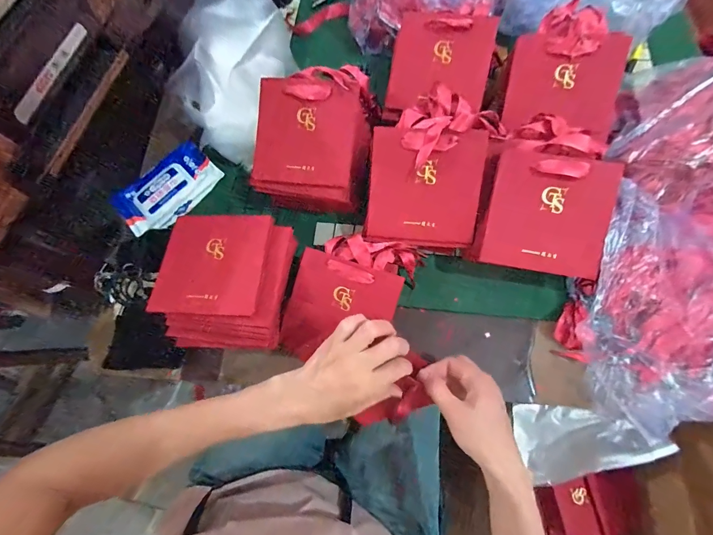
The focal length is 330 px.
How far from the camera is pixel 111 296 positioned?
458mm

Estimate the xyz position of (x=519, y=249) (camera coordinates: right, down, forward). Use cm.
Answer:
(20.3, -2.2, 40.9)

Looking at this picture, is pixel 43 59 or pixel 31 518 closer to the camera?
pixel 31 518

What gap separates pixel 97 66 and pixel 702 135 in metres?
0.76

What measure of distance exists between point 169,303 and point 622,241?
1.846 ft

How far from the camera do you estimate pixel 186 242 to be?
17.14 inches

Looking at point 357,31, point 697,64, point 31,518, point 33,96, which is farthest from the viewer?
point 357,31

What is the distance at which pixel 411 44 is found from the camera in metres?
0.49

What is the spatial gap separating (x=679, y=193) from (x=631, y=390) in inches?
9.56

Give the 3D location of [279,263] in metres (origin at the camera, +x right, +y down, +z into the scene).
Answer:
(-0.100, -0.005, 0.428)

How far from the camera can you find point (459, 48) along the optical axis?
1.571 ft

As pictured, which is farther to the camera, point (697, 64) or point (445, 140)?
point (697, 64)

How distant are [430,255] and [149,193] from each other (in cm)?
45.2

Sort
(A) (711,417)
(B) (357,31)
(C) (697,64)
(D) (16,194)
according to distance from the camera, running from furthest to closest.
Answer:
(B) (357,31) → (C) (697,64) → (D) (16,194) → (A) (711,417)

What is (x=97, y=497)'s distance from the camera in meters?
0.28

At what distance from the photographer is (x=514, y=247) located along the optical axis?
0.41 meters

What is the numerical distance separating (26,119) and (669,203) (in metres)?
0.76

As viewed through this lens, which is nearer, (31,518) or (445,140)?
(31,518)

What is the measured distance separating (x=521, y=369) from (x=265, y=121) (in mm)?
485

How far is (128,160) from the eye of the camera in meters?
0.55

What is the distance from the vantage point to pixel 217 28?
21.05 inches

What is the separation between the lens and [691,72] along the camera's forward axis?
0.44 meters

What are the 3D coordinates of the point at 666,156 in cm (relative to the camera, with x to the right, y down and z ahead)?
(38.2, -13.7, 40.5)
